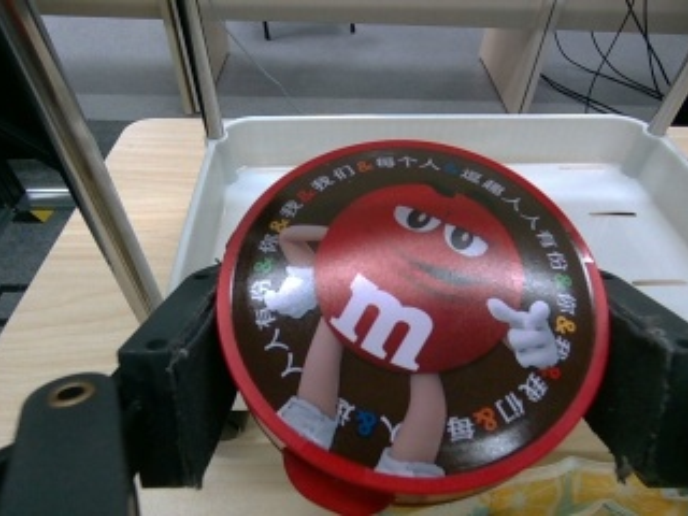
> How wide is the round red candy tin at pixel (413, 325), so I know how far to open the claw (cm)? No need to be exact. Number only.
7
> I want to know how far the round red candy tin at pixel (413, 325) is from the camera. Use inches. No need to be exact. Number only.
3
